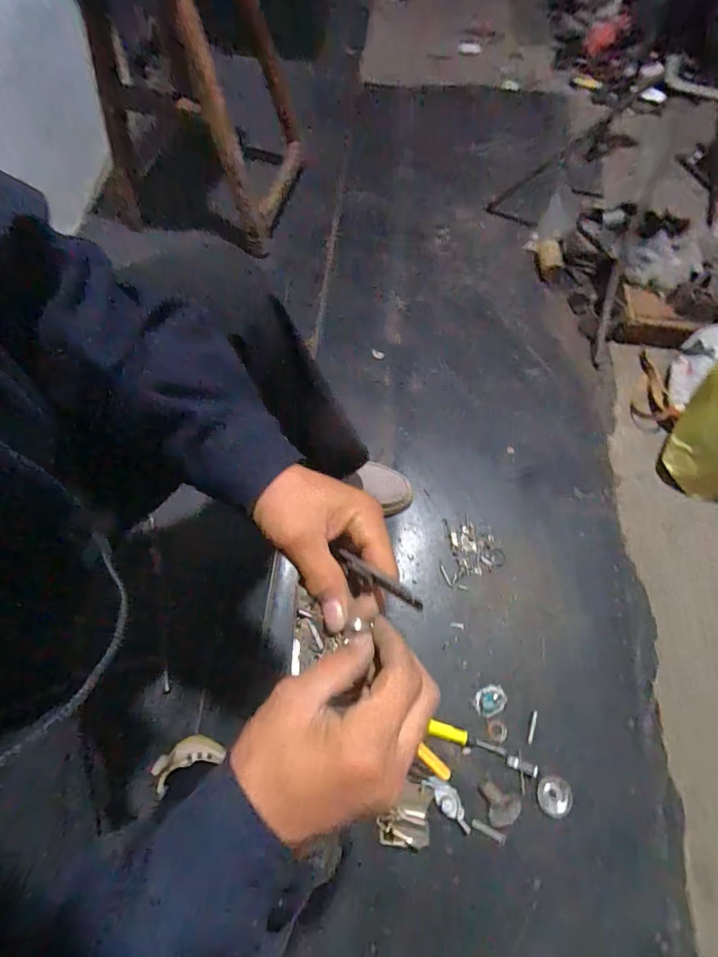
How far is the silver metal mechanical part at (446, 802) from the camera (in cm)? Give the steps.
Edge pixels: (432, 776), (469, 834)
Real size ≈ 9.6 cm
Size in pixels = √((469 - 432)² + (834 - 776)²) = 69 px
Focal length ≈ 440 px
Depth = focal length · real size / size in pixels = 440 · 9.6 / 69 = 61.2 cm
